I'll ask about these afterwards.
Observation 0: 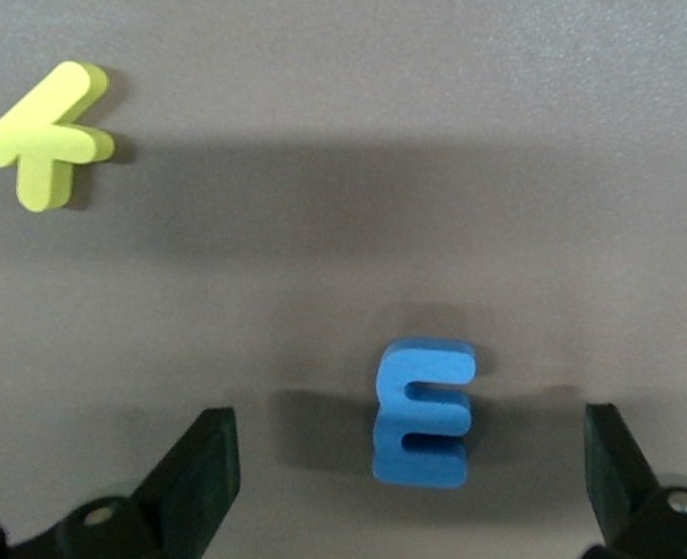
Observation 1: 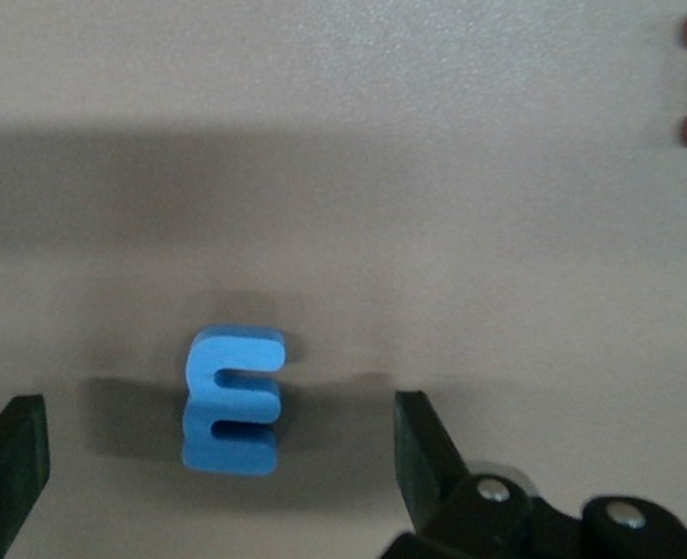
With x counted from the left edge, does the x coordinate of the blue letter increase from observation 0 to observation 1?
no

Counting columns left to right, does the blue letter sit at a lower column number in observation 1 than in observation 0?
yes

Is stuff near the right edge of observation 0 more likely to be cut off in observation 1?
no

